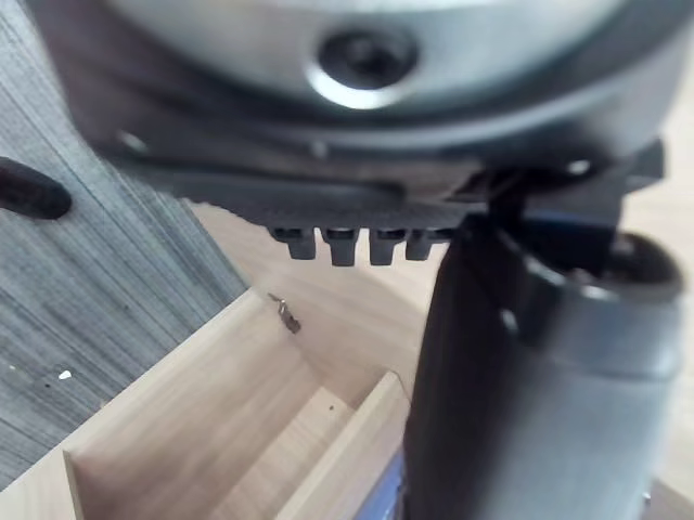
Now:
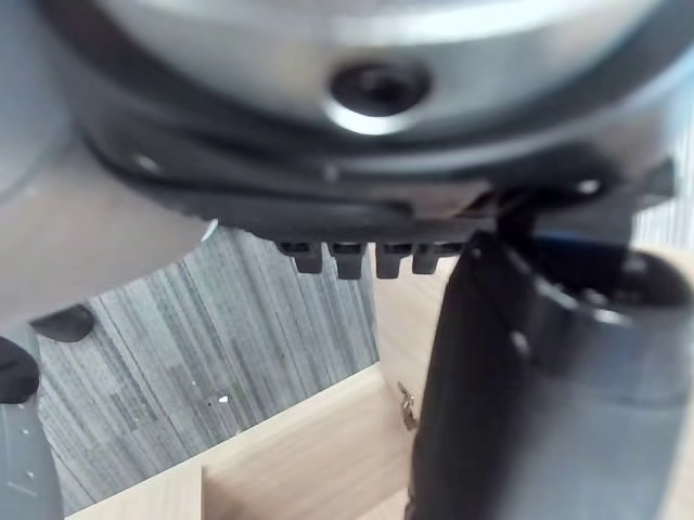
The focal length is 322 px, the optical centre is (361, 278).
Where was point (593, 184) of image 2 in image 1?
moved
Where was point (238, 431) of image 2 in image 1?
[102, 403]
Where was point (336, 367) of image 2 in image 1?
[204, 303]
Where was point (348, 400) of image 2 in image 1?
[226, 332]
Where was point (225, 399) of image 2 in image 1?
[66, 374]
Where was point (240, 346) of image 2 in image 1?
[58, 309]
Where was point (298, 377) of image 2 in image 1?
[158, 325]
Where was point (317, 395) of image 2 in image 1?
[191, 337]
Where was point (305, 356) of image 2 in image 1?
[157, 301]
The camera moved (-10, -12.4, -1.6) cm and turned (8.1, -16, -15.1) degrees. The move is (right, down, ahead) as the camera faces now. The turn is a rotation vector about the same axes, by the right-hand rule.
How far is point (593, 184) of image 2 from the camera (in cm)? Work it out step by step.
Same point in image 1: it moved, so can't triangulate
Estimated depth ≈ 4.8 cm
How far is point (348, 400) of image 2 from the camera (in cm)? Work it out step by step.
Same point in image 1: (226, 332)
Lens distortion: small
With the camera's turn undone = (226, 332) rotated by (-8.1, 16, 15.1) degrees = (306, 350)
Parallax in y = 350 − 400 = -50 px
Pixels from centre = 350 − 278 = 72 px
Depth = (focal length × move down − pixels from centre × move ahead) / parallax = (322 × (-12.4) − 72 × (-1.6)) / (-50) = (-3992.8 − (-115.2)) / (-50) = -3877.6 / (-50) = 77.6 cm
